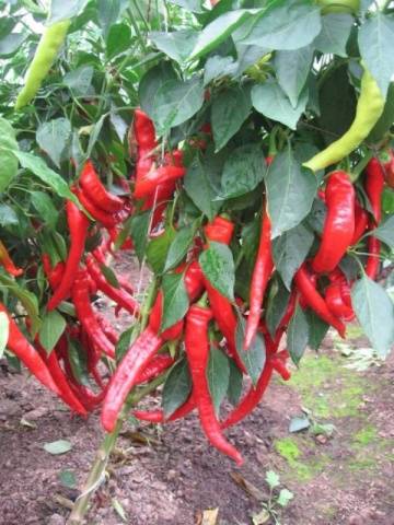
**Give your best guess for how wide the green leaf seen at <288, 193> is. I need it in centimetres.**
Looks like 4.6 centimetres.

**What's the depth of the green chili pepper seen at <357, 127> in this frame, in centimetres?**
Its depth is about 90.8 centimetres.

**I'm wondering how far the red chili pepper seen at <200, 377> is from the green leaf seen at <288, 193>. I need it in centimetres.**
Close to 28.8 centimetres.

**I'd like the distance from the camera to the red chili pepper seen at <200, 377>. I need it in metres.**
About 1.110 metres from the camera.

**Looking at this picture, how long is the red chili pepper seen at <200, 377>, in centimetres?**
Roughly 18.6 centimetres at its longest.

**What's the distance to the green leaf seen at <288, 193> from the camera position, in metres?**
Maybe 0.921 metres.

